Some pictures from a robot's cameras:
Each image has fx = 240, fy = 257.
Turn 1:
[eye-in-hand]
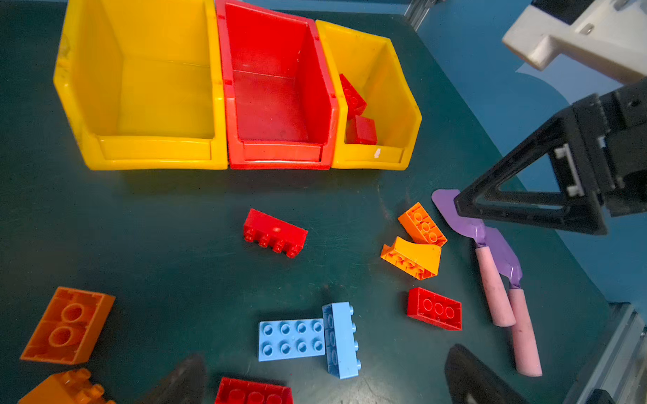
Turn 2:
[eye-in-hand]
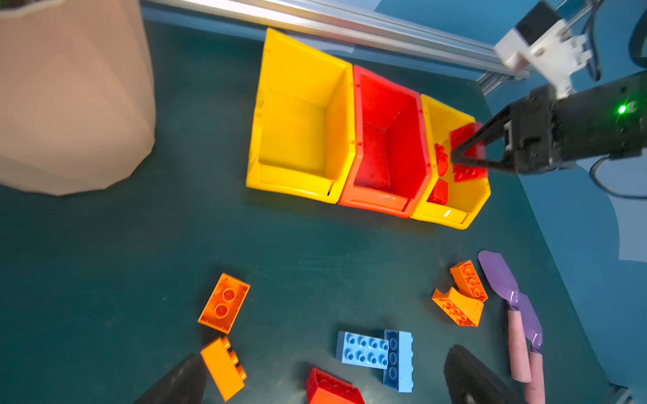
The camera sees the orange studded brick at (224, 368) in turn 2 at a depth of 20.7 centimetres.
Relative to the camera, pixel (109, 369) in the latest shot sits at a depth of 19.9 centimetres.
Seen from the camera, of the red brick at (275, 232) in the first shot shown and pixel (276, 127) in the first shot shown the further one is pixel (276, 127) in the first shot shown.
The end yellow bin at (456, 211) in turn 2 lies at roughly 38.3 centimetres from the camera.
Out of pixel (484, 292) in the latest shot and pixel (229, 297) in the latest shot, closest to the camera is pixel (229, 297) in the latest shot.
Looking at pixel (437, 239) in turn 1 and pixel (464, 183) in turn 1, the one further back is pixel (464, 183) in turn 1.
